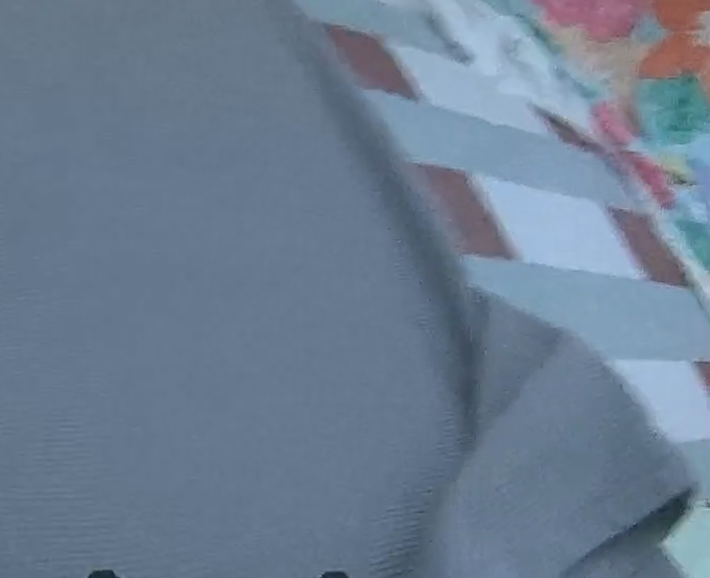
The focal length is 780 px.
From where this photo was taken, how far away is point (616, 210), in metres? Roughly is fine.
0.53 metres
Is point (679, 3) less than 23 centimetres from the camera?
nope
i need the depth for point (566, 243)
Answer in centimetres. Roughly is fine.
47 centimetres
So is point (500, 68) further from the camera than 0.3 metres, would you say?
yep
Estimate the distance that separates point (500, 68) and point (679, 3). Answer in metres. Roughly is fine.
0.17 metres
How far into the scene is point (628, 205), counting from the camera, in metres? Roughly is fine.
0.55 metres
